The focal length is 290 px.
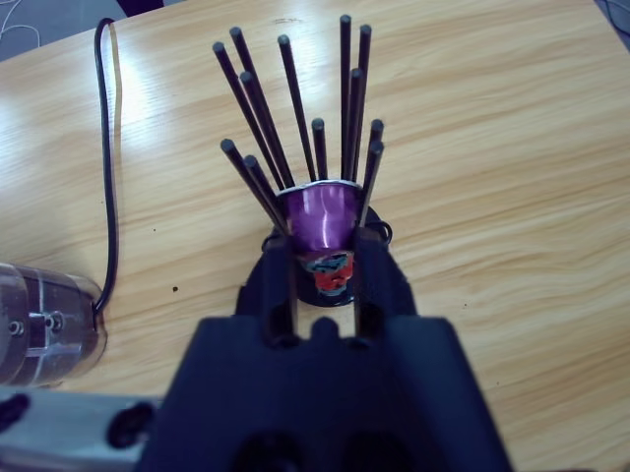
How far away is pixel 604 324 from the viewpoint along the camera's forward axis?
25.4cm

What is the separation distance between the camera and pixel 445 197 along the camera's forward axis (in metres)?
0.29

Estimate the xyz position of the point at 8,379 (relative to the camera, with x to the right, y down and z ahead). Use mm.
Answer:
(-212, 87, 187)

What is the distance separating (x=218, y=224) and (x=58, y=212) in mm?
169

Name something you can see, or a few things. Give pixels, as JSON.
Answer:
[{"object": "capsule rack", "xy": [299, 134]}]

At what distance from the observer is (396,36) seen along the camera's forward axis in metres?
0.33

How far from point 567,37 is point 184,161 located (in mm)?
455

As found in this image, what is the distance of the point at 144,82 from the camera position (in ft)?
1.08

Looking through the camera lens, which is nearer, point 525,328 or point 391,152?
point 525,328

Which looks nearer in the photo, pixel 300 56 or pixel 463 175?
pixel 463 175

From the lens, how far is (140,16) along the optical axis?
353mm

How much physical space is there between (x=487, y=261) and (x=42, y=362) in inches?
14.60

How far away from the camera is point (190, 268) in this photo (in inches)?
10.94

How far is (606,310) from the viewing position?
0.842 feet

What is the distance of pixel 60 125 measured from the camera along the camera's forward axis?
1.049ft

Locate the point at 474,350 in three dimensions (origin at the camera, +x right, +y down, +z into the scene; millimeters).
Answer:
(131, 87, 253)

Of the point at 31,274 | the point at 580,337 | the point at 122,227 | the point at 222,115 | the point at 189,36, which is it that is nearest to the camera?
the point at 31,274

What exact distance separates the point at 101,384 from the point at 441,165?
1.239ft
